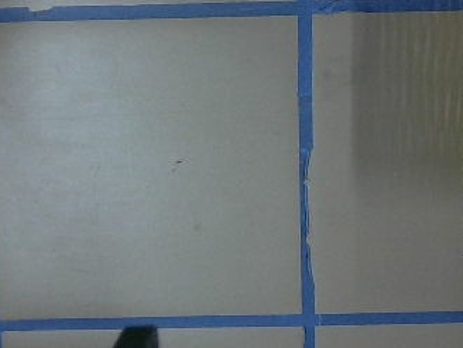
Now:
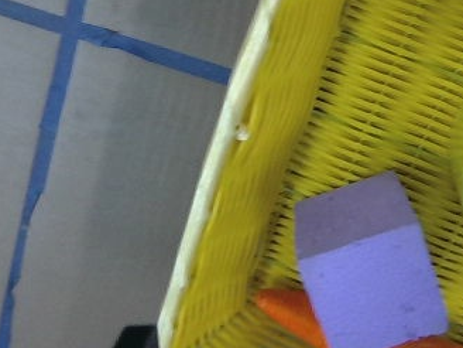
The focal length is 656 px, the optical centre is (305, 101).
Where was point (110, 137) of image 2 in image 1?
[355, 84]
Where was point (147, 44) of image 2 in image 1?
[366, 0]
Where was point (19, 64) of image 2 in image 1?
[270, 50]
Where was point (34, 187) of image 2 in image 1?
[304, 147]
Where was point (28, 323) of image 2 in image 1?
[325, 264]
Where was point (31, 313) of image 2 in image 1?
[325, 255]
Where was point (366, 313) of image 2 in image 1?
out of view
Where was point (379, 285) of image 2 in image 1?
out of view
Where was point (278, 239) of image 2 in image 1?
out of view
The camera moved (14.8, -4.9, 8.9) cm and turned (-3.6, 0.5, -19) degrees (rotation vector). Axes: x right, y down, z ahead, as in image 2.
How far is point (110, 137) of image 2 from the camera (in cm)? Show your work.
In image 1: (355, 84)
Lens distortion: small
Without the rotation = (355, 84) rotated by (3.6, -0.5, 19) degrees = (359, 60)
Shift in x = 359 - 110 = 249 px
Pixels from centre = 359 - 305 = 54 px
Depth = (focal length * move right - pixels from centre * move ahead) / shift = (656 * 14.8 - 54 * 8.9) / 249 = (9708.8 - 480.6) / 249 = 9228.2 / 249 = 37.1 cm
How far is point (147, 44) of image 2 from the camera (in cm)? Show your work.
In image 1: (366, 0)
Lens distortion: small
Without the rotation = (366, 0) rotated by (3.6, -0.5, 19) degrees = (398, -17)
Shift in x = 398 - 147 = 251 px
Pixels from centre = 398 - 305 = 93 px
Depth = (focal length * move right - pixels from centre * move ahead) / shift = (656 * 14.8 - 93 * 8.9) / 251 = (9708.8 - 827.7) / 251 = 8881.1 / 251 = 35.4 cm
